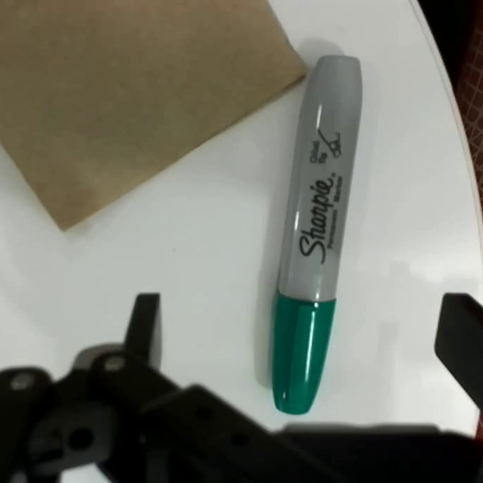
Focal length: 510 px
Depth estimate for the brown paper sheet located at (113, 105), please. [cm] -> 18.8 cm.
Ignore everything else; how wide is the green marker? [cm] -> 2.2 cm.
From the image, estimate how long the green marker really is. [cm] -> 14.1 cm.
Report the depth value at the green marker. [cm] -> 19.2 cm.
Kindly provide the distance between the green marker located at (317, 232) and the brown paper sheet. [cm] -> 8.8 cm.
